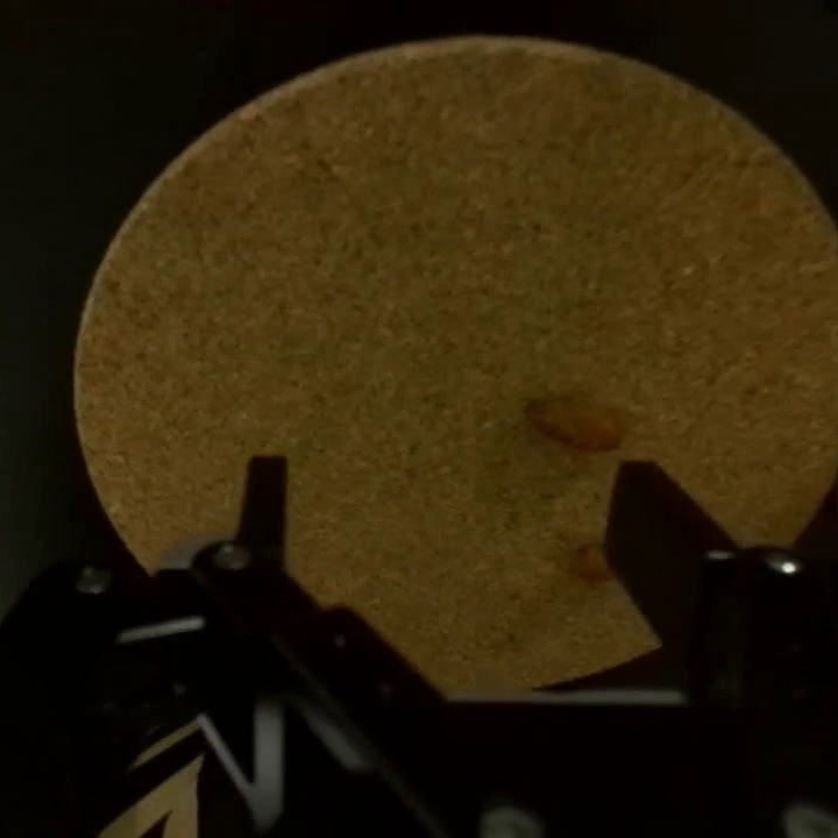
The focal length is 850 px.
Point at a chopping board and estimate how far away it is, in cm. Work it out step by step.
Location: (459, 325)
Opposite edges: (135, 208), (825, 494)
Span in the image = √((825 - 135)² + (494 - 208)²) = 747 px
Physical span ≈ 17.0 cm
Distance from the camera = focal length × physical span / span in the image = 850 × 17.0 / 747 = 19.3 cm
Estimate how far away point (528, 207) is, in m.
0.168
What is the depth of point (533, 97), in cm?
15.7
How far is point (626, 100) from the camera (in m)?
0.155
